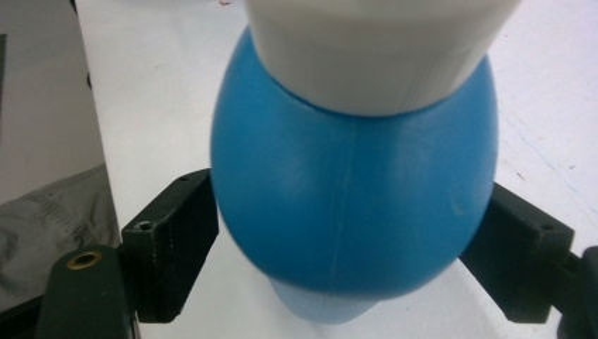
i need the depth for point column 502, row 139
(Unit: millimetres) Number only.
233
From where this photo was taken, how far away is point column 110, row 228? (Unit: millimetres) Number only.
343
Is point column 557, row 184 nearer to the camera than point column 430, row 314, or the other way round?
point column 430, row 314
